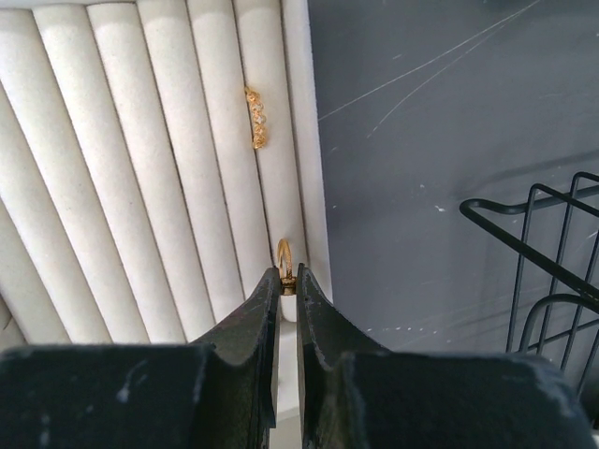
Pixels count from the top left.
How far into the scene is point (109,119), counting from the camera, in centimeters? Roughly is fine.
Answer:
13 cm
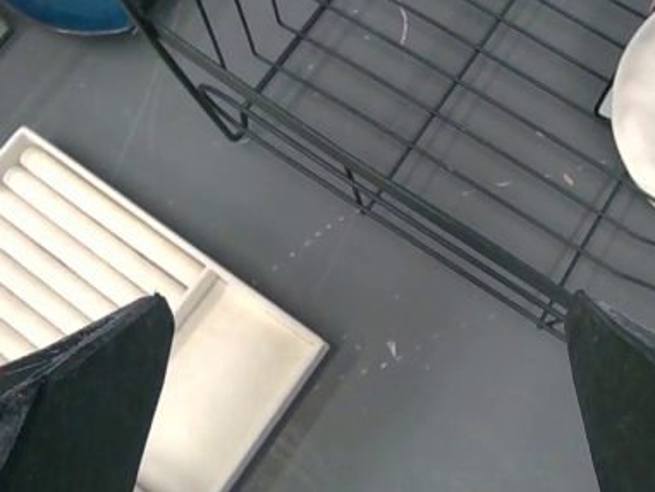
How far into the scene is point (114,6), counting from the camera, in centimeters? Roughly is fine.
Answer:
44 cm
